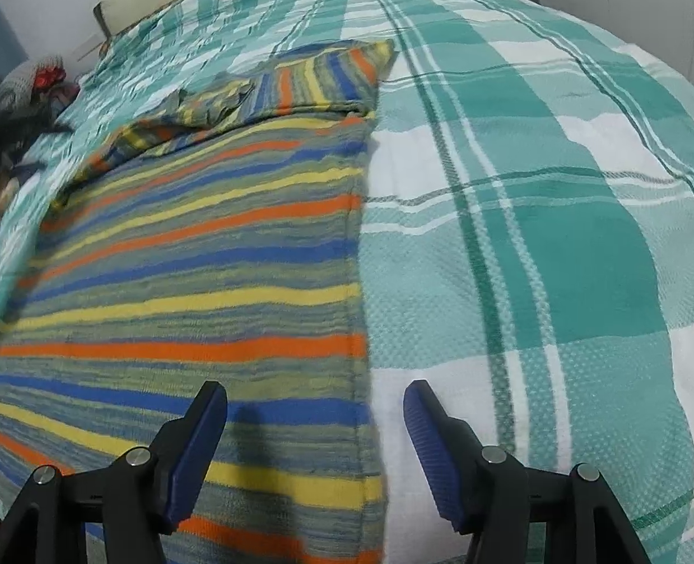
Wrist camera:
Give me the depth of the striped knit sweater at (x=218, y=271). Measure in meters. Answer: I'd say 0.170m.
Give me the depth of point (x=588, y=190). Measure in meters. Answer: I'd say 0.154m.
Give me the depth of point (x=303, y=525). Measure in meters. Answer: I'd say 0.094m.
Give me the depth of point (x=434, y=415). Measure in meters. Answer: I'd say 0.093m.
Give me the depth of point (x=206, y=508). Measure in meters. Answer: I'd say 0.104m.
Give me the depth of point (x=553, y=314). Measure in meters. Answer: I'd say 0.122m.
